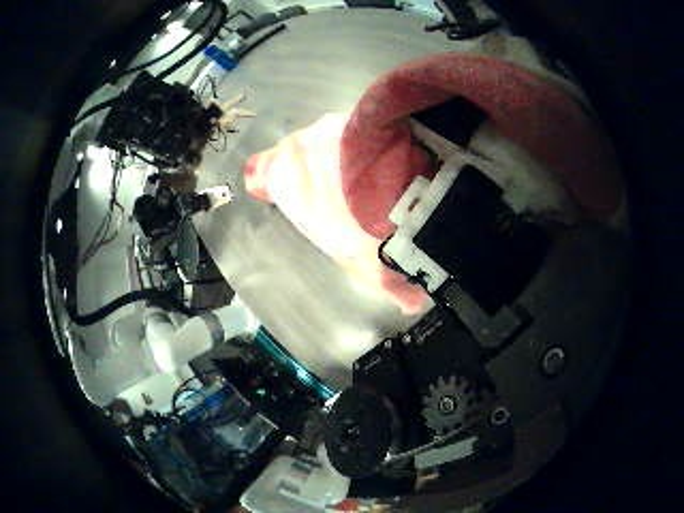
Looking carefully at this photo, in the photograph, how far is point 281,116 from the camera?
292 mm

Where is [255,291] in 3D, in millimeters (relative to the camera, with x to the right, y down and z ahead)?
(-186, 90, 341)

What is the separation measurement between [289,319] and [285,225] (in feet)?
0.629

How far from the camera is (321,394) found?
40.7 cm

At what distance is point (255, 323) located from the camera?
451 mm

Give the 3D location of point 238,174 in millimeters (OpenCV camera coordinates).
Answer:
(-247, -197, 342)

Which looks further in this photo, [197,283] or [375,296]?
[197,283]

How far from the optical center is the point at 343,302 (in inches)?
10.65

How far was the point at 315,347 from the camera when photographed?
297 mm

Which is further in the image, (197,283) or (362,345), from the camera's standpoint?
(197,283)

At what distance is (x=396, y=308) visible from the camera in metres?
0.241

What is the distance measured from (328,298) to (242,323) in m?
0.326

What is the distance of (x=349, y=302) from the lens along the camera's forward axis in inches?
10.51

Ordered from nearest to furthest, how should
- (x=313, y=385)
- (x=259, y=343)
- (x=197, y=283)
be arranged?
(x=313, y=385), (x=259, y=343), (x=197, y=283)

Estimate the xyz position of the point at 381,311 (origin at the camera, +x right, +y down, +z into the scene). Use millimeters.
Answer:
(74, 96, 249)

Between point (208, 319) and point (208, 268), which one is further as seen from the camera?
point (208, 268)

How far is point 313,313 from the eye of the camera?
292 millimetres

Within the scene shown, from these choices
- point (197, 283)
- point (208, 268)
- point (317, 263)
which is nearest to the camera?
point (317, 263)

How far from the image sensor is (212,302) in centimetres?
174.3

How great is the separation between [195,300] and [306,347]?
2.754m

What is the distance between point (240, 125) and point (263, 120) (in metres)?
0.108

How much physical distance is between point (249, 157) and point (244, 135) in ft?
0.282

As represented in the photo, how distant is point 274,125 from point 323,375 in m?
0.575
